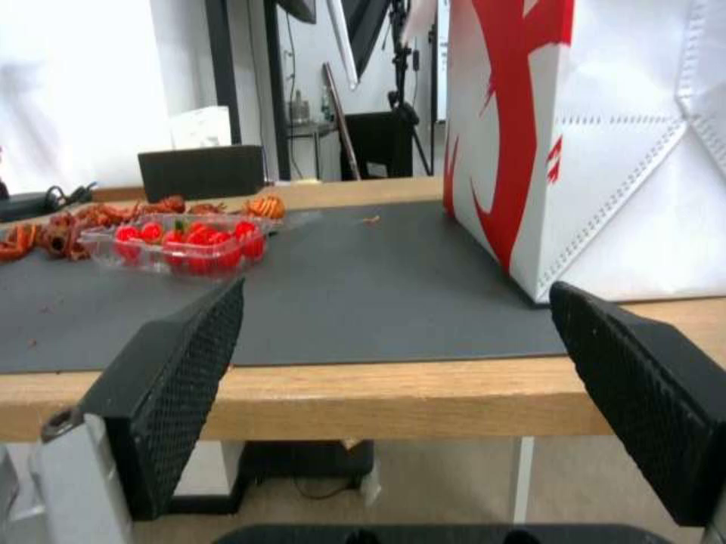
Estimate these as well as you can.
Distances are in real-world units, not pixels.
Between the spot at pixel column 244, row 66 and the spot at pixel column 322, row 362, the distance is 41.5in.
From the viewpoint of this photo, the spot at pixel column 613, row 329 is 3.5in away.
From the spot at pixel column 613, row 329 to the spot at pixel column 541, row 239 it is 6.5in.
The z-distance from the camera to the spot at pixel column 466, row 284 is 11.8in.
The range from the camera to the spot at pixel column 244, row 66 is 42.8in.
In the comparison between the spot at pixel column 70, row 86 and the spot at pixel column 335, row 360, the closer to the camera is the spot at pixel column 335, row 360.
